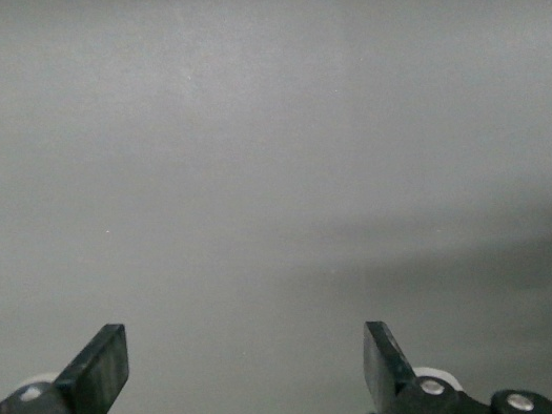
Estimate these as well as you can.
Q: Estimate, in the real 3D scene, the distance from the point at (496, 96) to the point at (306, 187). Reply in plain English.
A: Measured point to point, the point at (496, 96) and the point at (306, 187) are 28 centimetres apart.
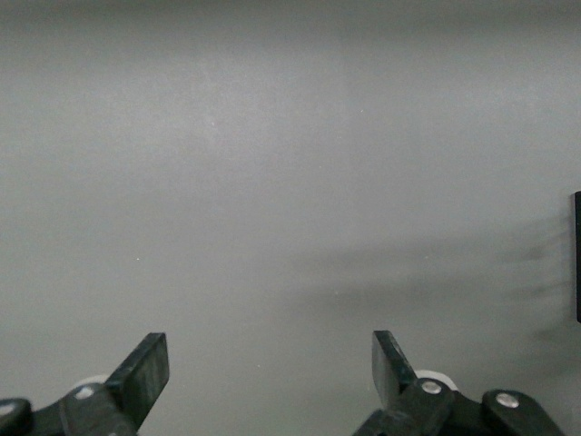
Q: Estimate, in the real 3D scene, the distance from the point at (445, 309) to the point at (67, 55). Reply in plain English.
A: Measured point to point, the point at (445, 309) and the point at (67, 55) are 72 centimetres apart.
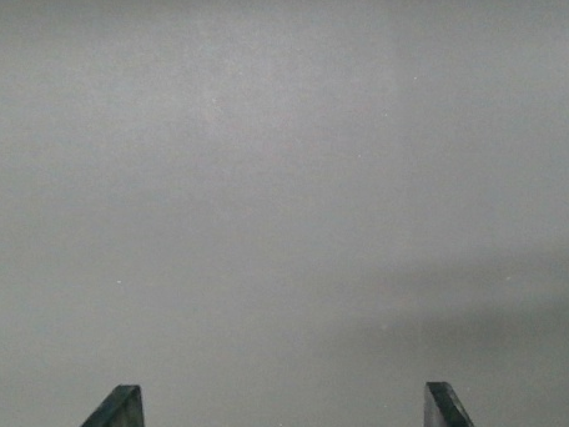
Q: Estimate, in the real 3D scene, the distance from the point at (92, 101) to the point at (414, 307). Reply in plain English.
A: Measured point to point, the point at (92, 101) and the point at (414, 307) are 45 centimetres apart.
